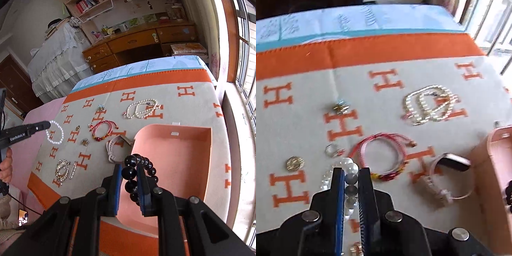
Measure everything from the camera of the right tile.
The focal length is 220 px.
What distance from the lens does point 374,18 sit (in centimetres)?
43.6

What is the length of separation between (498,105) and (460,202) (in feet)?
0.659

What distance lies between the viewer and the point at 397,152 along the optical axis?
0.935 ft

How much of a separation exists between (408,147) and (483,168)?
0.356 ft

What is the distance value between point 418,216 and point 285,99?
0.250 m

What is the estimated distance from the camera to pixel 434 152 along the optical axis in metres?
0.294

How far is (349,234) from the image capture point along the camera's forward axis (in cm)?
22.4

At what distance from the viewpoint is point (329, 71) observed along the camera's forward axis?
1.105 feet

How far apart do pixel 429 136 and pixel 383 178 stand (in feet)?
0.305

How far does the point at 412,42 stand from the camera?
406 mm

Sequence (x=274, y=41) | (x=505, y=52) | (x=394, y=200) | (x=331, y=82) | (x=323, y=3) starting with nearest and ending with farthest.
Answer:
(x=394, y=200) < (x=331, y=82) < (x=274, y=41) < (x=323, y=3) < (x=505, y=52)

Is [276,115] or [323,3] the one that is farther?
[323,3]

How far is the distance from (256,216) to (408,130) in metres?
0.234

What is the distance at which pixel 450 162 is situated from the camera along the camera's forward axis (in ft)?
0.899

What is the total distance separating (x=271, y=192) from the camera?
230 mm

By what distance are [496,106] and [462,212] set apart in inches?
8.15

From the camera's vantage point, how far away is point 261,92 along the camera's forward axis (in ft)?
0.974

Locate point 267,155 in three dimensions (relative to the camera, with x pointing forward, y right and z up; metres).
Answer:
(0.251, -0.151, -0.038)

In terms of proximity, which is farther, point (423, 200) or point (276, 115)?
point (276, 115)

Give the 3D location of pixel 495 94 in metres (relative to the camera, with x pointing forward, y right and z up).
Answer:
(0.374, 0.219, 0.061)

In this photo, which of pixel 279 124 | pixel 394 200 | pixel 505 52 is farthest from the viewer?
pixel 505 52

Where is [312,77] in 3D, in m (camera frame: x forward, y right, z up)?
(0.326, -0.113, 0.083)

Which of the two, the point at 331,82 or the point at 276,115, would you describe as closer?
the point at 276,115
